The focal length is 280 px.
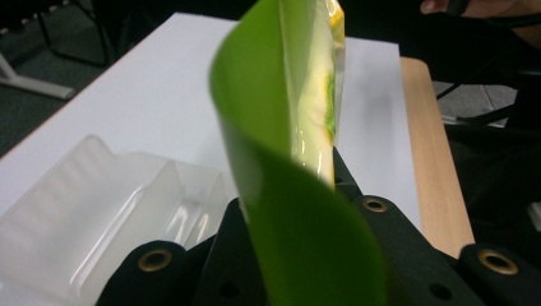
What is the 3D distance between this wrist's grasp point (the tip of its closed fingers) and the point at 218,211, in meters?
0.194

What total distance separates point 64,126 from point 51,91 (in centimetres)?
132.8

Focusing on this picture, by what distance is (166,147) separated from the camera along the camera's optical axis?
1.190ft

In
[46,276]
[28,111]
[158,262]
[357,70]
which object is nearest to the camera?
[158,262]

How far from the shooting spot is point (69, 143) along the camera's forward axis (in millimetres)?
359

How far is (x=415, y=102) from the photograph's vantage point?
485 mm

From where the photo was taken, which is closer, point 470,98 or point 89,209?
point 89,209

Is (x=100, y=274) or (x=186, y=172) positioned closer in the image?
(x=100, y=274)

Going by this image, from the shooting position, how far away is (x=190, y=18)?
62.6 cm

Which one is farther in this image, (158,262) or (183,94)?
(183,94)

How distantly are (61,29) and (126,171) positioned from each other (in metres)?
2.219

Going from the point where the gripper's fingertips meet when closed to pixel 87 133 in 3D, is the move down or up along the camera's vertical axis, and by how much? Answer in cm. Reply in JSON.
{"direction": "up", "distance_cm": 3.5}

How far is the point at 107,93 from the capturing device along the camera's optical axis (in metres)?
0.431

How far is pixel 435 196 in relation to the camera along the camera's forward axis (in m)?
0.353

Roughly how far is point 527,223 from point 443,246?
11.9 cm

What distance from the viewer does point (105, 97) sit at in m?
0.425

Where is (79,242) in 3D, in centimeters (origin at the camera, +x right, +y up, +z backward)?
(-17.6, -8.3, -25.4)

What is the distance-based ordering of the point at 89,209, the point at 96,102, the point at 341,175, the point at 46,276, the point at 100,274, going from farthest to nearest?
the point at 96,102 → the point at 89,209 → the point at 46,276 → the point at 100,274 → the point at 341,175

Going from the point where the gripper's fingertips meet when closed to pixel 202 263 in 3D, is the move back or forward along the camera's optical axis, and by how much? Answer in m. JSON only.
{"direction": "back", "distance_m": 0.044}

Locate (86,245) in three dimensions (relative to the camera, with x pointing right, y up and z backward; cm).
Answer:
(-17.5, -8.7, -26.0)

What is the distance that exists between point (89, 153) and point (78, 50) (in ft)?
6.242

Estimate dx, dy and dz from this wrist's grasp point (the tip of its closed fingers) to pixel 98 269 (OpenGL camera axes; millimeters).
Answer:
(-132, -76, -82)

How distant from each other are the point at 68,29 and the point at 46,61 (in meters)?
0.407

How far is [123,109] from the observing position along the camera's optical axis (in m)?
0.409

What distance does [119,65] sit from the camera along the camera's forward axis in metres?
0.487

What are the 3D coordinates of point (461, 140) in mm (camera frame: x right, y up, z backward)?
(322, 21, -465)

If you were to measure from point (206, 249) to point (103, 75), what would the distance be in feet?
1.633
